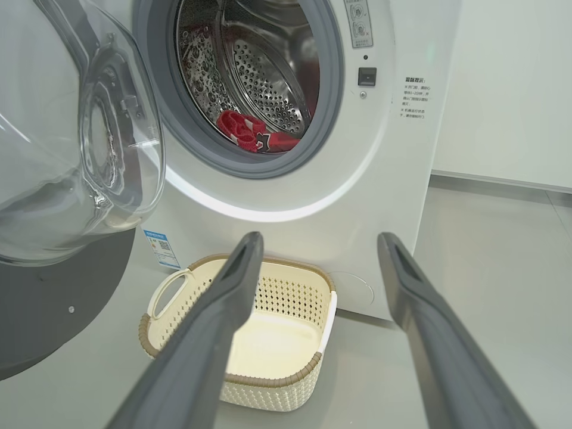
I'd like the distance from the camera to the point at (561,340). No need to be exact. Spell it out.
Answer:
Four hundred seventy-nine millimetres
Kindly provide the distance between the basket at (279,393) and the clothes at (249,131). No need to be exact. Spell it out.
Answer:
Four hundred eighteen millimetres
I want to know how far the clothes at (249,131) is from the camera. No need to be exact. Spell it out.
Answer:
Five hundred forty-three millimetres
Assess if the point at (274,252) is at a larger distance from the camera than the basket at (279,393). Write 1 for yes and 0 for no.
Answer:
1
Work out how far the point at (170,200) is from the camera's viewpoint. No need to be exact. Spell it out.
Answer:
Five hundred fifty-five millimetres
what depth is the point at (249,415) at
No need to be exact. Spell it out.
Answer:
Four hundred thirty-eight millimetres
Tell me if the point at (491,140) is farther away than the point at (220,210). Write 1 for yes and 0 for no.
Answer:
1
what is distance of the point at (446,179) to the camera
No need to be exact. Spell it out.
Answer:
Nine hundred seventy-six millimetres
